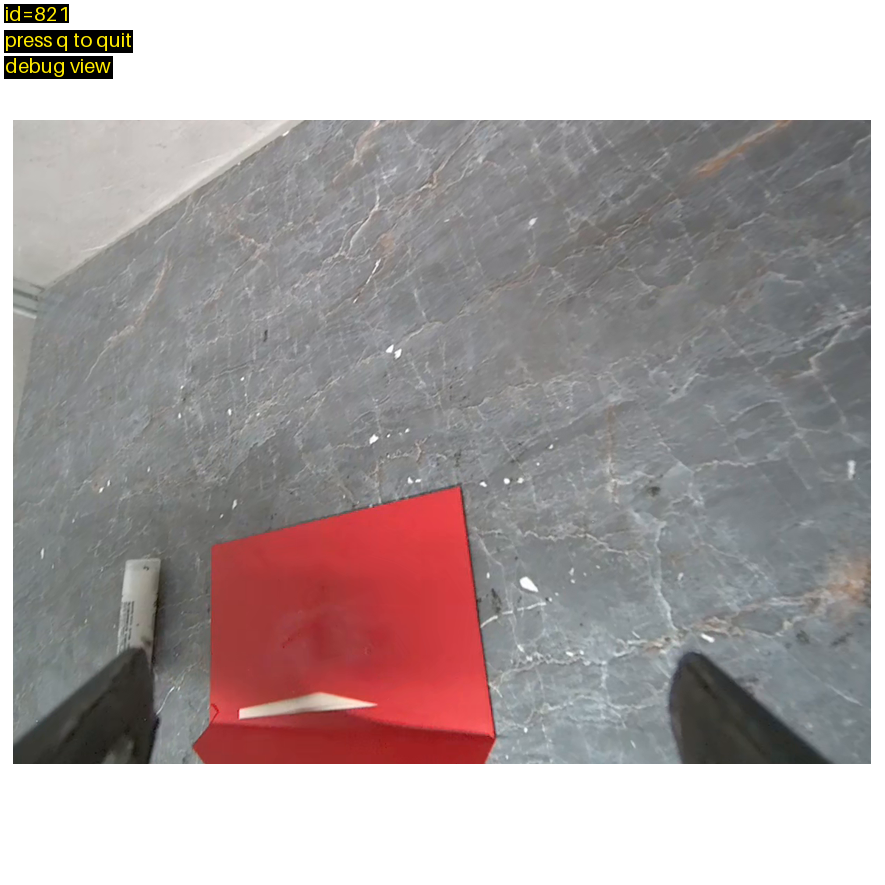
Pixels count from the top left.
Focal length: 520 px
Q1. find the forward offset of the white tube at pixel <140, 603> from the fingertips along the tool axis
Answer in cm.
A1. 23.0

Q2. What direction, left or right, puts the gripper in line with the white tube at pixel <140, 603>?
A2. left

